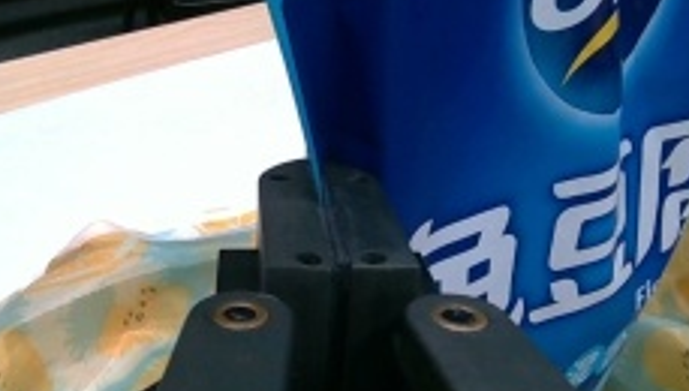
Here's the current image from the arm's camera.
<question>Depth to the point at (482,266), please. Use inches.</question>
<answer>about 5.4 in</answer>
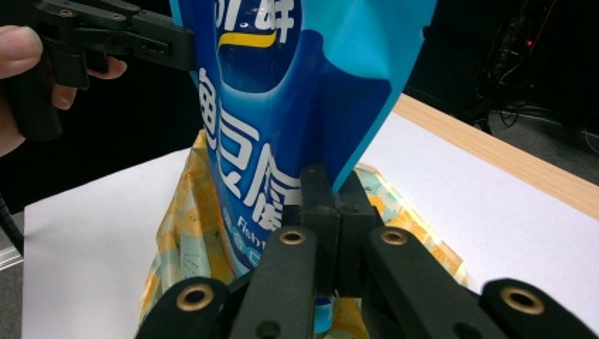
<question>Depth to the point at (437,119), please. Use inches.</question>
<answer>about 19.8 in</answer>
